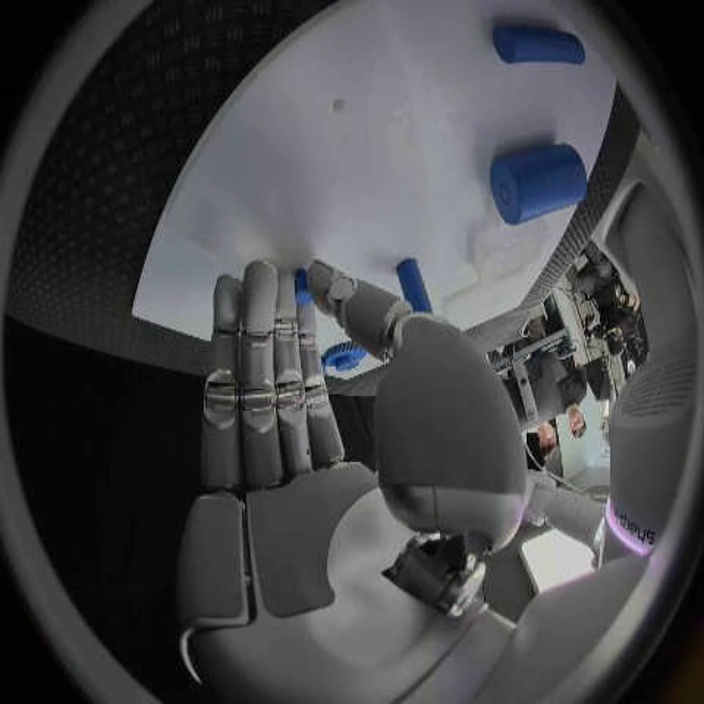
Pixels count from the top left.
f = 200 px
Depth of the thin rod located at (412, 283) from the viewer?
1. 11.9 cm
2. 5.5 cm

1

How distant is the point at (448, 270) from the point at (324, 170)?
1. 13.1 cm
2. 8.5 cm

1

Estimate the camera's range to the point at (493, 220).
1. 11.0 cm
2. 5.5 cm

1

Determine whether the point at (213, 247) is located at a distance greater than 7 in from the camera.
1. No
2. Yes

1

